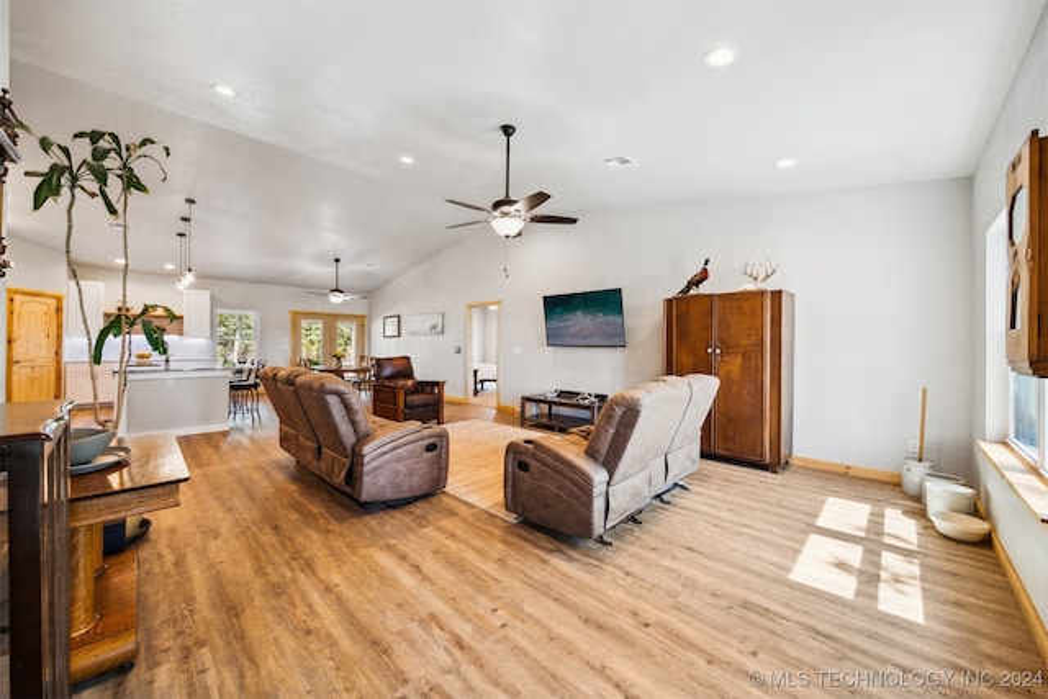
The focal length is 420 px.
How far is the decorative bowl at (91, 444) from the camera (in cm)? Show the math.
Endpoints: (69, 438), (113, 438)
Physical size ~ 17.3 cm
Size in the image = 113 - 69 = 44 px
Depth = focal length * physical size / size in the image = 420 * 17.3 / 44 = 165.1 cm
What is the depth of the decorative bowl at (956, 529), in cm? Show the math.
Endpoints: (930, 520), (990, 532)
Physical size ~ 39.2 cm
Size in the image = sqrt((990 - 930)**2 + (532 - 520)**2) = 61 px
Depth = focal length * physical size / size in the image = 420 * 39.2 / 61 = 269.9 cm
